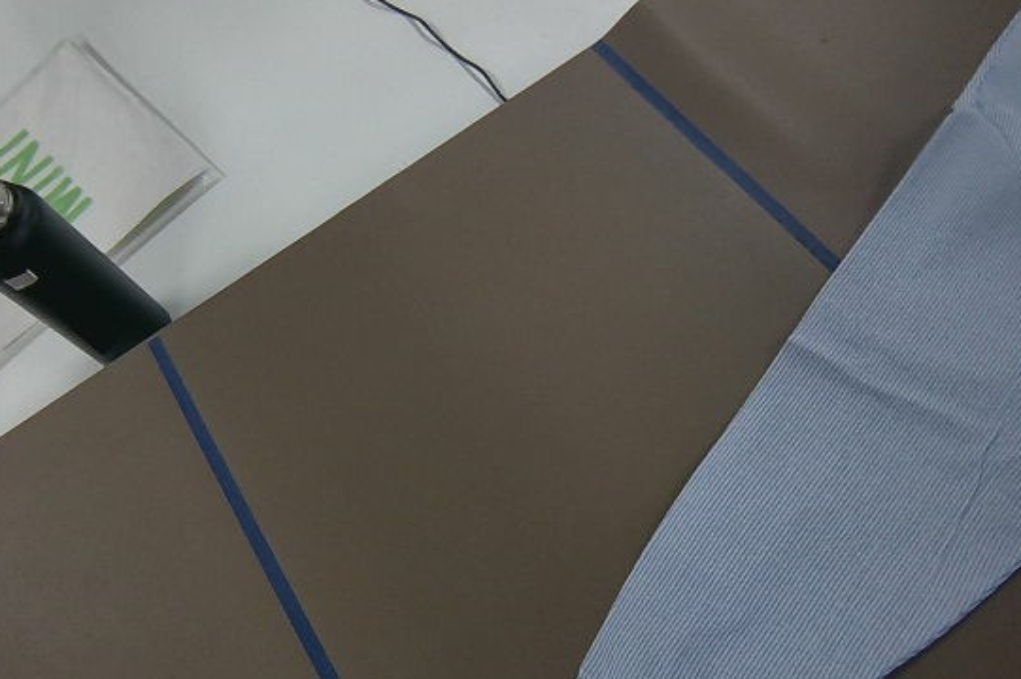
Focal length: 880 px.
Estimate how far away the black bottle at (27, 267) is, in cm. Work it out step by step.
Physical span ≈ 6.4 cm
Endpoints: (7, 295), (63, 221)
Span in the image = √((63 - 7)² + (295 - 221)²) = 93 px
Depth = focal length · physical span / span in the image = 880 · 6.4 / 93 = 60.6 cm
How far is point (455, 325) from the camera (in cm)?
59.6
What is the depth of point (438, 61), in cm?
83.4
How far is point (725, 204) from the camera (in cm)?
59.2
